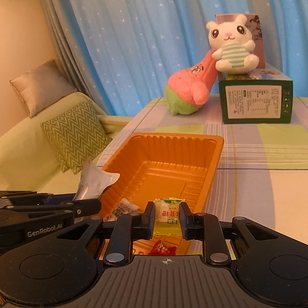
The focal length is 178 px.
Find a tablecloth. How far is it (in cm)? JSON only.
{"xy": [274, 190], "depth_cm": 28.3}
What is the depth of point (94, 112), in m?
1.168
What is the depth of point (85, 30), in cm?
88.9
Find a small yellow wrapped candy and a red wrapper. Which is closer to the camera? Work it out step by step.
Small yellow wrapped candy: at (167, 219), depth ≈ 13.1 cm
Red wrapper: at (163, 248), depth ≈ 24.2 cm
Compare the depths: 13.1 < 24.2
Answer: small yellow wrapped candy
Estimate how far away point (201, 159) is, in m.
0.361
